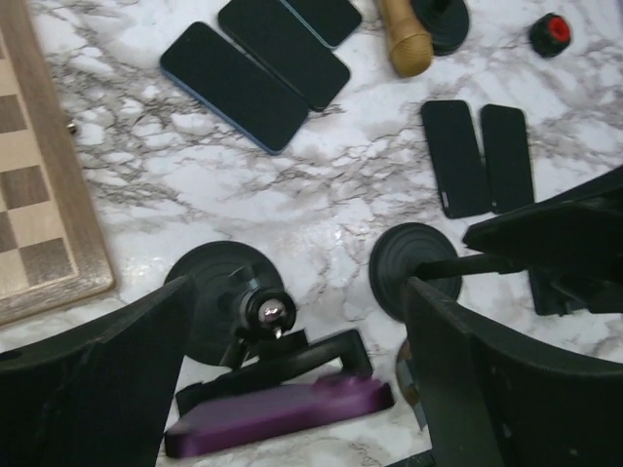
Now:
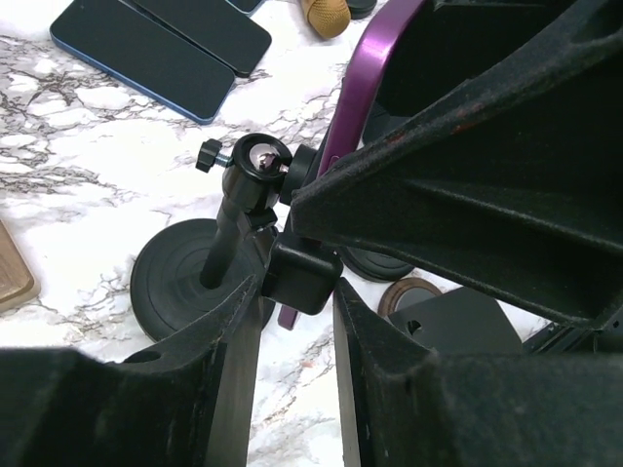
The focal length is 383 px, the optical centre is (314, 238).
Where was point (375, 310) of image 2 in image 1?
[397, 349]
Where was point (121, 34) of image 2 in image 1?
[216, 66]
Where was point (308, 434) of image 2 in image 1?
[314, 446]
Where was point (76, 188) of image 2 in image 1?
[159, 203]
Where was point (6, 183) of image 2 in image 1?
[107, 194]
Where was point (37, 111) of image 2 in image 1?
[139, 132]
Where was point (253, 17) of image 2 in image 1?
[336, 51]
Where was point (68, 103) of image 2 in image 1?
[163, 127]
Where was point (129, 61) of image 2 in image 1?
[218, 92]
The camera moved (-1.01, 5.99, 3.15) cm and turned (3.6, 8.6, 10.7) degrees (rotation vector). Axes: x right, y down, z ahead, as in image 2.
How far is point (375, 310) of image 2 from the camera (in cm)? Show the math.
Match in image 1: (397, 349)
Lens distortion: small
With the camera's turn undone = (397, 349) rotated by (-3.6, -8.6, -10.7) degrees = (361, 360)
Disparity in y = 360 − 310 = 50 px
Pixels from centre = 360 − 238 = 122 px
Depth = (focal length × move down − pixels from centre × move ahead) / disparity = (383 × 5.99 − 122 × 3.15) / 50 = (2294.17 − 384.3) / 50 = 1909.87 / 50 = 38.2 cm
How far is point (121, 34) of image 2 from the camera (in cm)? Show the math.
Match in image 1: (216, 66)
Lens distortion: small
With the camera's turn undone = (216, 66) rotated by (-3.6, -8.6, -10.7) degrees = (126, 112)
Disparity in y = 112 − 34 = 78 px
Pixels from centre = 112 − 238 = -126 px
Depth = (focal length × move down − pixels from centre × move ahead) / disparity = (383 × 5.99 − (-126) × 3.15) / 78 = (2294.17 − (-396.9)) / 78 = 2691.07 / 78 = 34.5 cm
